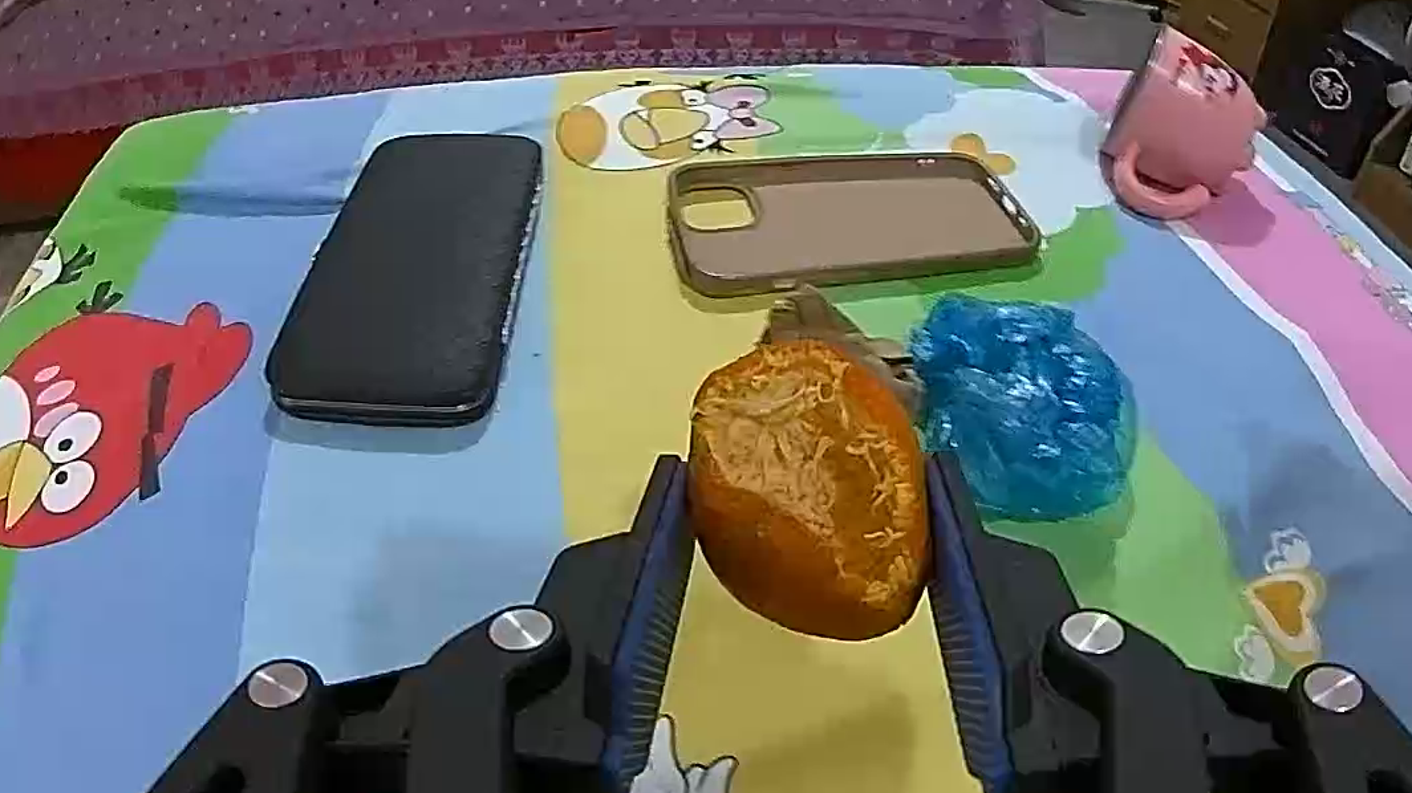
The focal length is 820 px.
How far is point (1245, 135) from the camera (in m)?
0.375
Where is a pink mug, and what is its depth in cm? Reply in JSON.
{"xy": [1183, 130], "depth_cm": 37.3}
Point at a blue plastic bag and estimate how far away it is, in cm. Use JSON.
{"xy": [1027, 399], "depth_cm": 21.2}
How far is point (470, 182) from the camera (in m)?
0.316
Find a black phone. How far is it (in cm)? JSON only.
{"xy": [393, 334], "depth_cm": 24.6}
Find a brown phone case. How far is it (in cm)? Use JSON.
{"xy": [872, 215], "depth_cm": 34.7}
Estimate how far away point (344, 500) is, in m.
0.208
